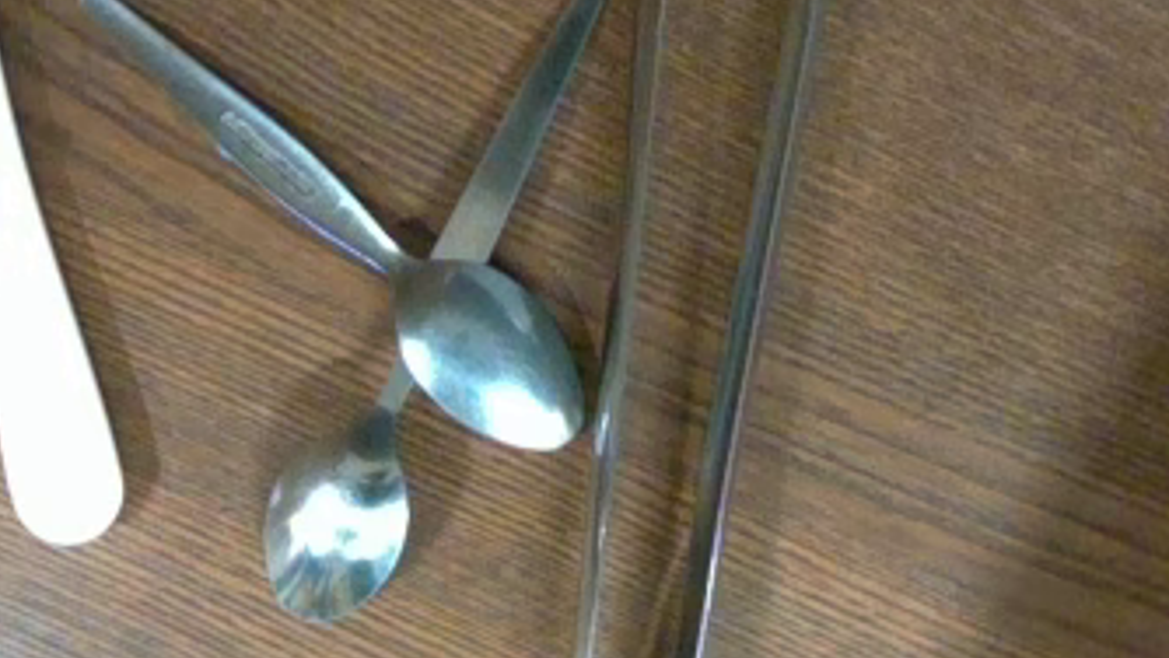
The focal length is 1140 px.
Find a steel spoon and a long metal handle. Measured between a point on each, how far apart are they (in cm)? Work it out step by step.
Steel spoon: pixel (481, 341), depth ≈ 22.0 cm
Long metal handle: pixel (257, 145), depth ≈ 22.9 cm
Difference across the image ≈ 6.0 cm
Depth difference = 22.9 − 22.0 = 0.9 cm
Distance = √(difference across the image² + depth difference²) = √(6.0² + 0.9²) = 6.1 cm
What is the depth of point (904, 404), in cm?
23.4
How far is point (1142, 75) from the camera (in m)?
0.237
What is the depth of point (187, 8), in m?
0.231
